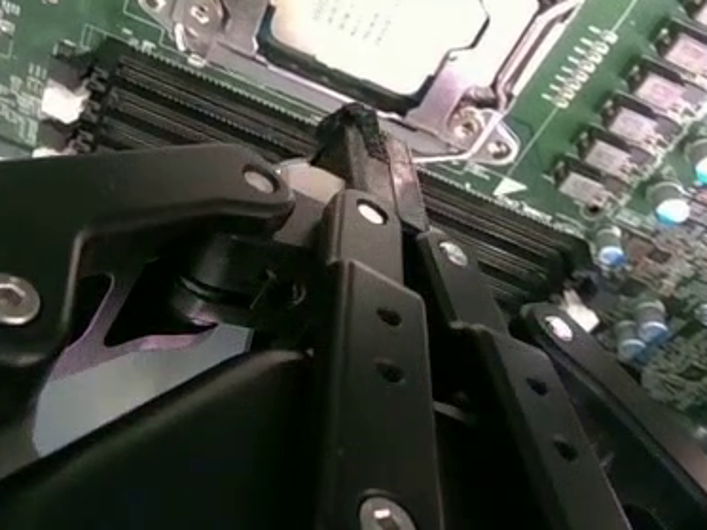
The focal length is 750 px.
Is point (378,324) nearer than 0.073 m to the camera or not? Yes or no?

No.

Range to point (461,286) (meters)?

0.121 m.

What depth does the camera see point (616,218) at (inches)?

8.2 in.

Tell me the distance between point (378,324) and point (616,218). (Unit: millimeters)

136 mm.

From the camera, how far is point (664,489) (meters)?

0.104 m.

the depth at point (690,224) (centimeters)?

20.7 cm.

